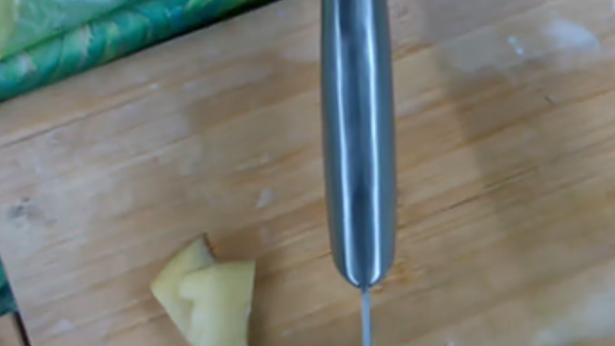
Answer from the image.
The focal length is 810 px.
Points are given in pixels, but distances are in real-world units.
Distance of pixel (303, 303) relative to pixel (193, 318)?
Answer:
about 0.039 meters
From pixel (276, 258), how far is pixel (581, 103)?
Answer:
about 0.124 meters
What's the spatial distance between the steel knife at (354, 114) and pixel (228, 303)?
Answer:
about 0.130 meters
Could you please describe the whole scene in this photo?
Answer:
A light wooden board fills most of the view, with a smooth metal handle and the start of a thin blade running down the middle. Pale yellow cut pieces of what looks like food lie at the lower left. A shiny green patterned material is at the upper left, and part of the picture is slightly blurry.
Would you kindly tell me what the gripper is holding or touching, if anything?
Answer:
No gripper fingers are visible, so I can't tell for certain, though a metal knife-like handle extends into view from the top edge and may be held.
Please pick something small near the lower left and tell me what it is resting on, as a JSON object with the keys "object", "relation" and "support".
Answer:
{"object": "pale yellow cut pieces", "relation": "on", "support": "wooden board"}
